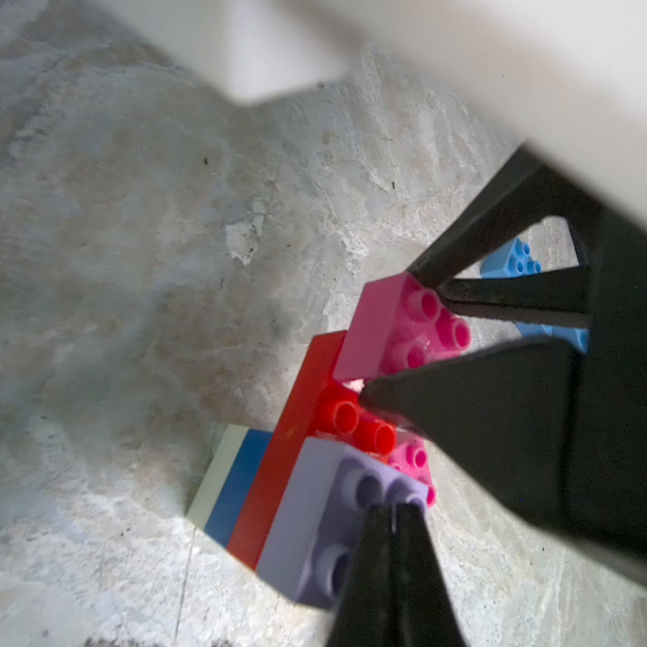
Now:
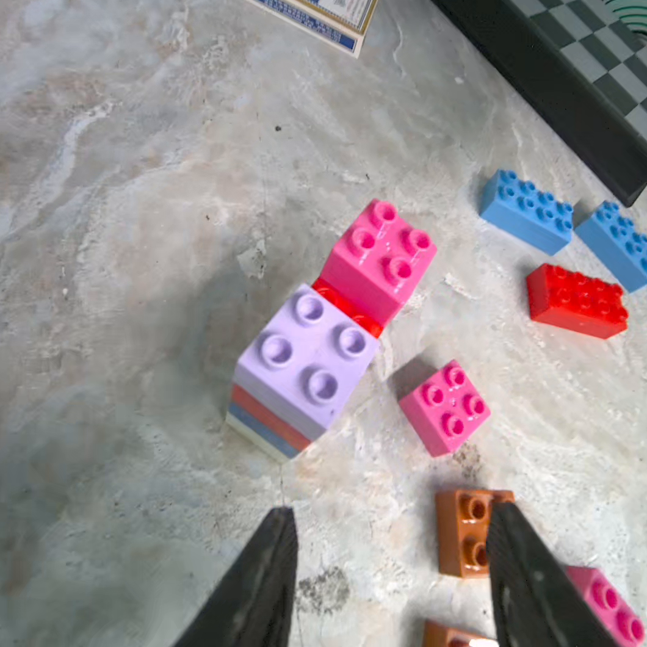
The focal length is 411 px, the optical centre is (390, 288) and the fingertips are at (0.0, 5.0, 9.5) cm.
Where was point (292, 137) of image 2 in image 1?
[332, 102]
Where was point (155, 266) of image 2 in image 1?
[118, 200]
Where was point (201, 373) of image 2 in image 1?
[137, 366]
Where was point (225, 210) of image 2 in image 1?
[229, 161]
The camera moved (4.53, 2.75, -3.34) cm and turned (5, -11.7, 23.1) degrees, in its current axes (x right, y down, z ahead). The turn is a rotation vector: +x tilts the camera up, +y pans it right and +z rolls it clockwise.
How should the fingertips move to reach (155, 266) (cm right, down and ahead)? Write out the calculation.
In image 1: (118, 200)
Lens distortion: small
Corrected for the turn = (118, 200) rotated by (-5, 11.7, -23.1) degrees = (221, 329)
Disparity in x = 221 - 155 = 66 px
Pixels from centre = 221 - 390 = -169 px
Depth = (focal length * move right - pixels from centre * move ahead) / disparity = (411 * 4.53 - (-169) * (-3.34)) / 66 = (1861.83 - 564.46) / 66 = 1297.37 / 66 = 19.7 cm
Right of the camera = (x - centre x) * depth / focal length = (155 - 390) * 19.7 / 411 = -11.3 cm
Down from the camera = (y - centre y) * depth / focal length = (266 - 288) * 19.7 / 411 = -1.1 cm
From the fingertips = (right, down, depth) - fingertips = (-11.3, -1.1, 19.7) - (0.0, 5.0, 9.5) = (-11.3, -6.1, 10.2) cm
Between the fingers? no
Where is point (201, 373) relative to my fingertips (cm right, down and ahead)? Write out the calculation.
In image 1: (137, 366)
Lens distortion: small
Corrected for the turn = (137, 366) rotated by (-5, 11.7, -23.1) degrees = (287, 467)
Disparity in y = 467 - 373 = 94 px
Pixels from centre = 467 - 288 = 179 px
Depth = (focal length * move down - pixels from centre * move ahead) / disparity = (411 * 2.75 - 179 * (-3.34)) / 94 = (1130.25 - (-597.86)) / 94 = 1728.11 / 94 = 18.4 cm
Right of the camera ≈ -8.5 cm
Down from the camera ≈ 3.6 cm
From the fingertips = (right, down, depth) - fingertips = (-8.5, 3.6, 18.4) - (0.0, 5.0, 9.5) = (-8.5, -1.4, 8.9) cm
Between the fingers? no
